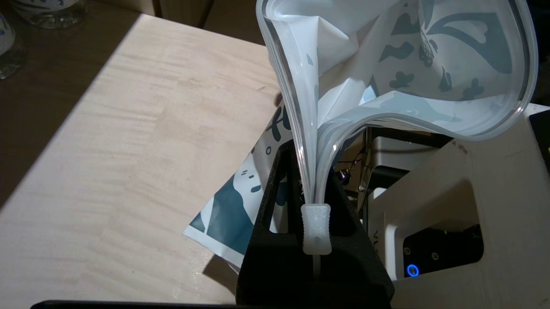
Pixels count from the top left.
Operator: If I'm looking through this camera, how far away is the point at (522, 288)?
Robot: Approximately 5.9 in.
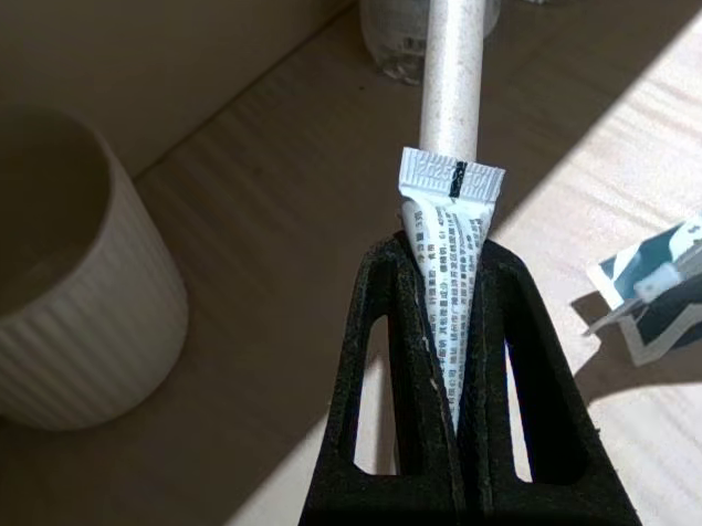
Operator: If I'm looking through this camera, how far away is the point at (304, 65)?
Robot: Approximately 15.1 in.
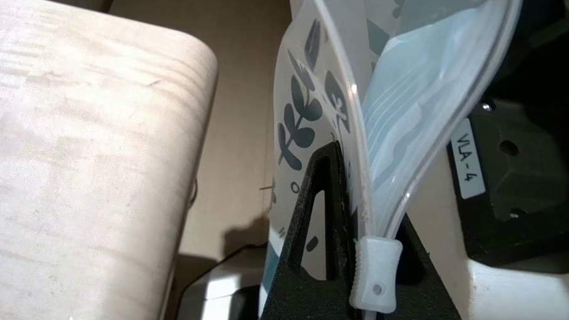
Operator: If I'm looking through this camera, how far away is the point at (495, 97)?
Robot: Approximately 7.6 in.
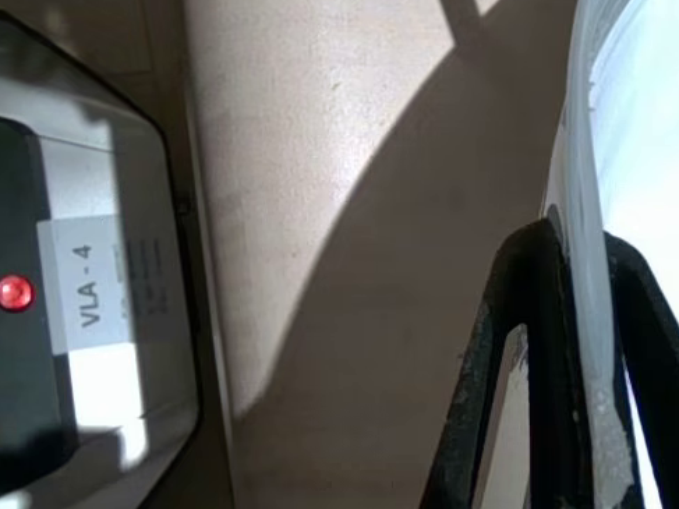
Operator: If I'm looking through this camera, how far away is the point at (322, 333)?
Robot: Approximately 9.3 in.
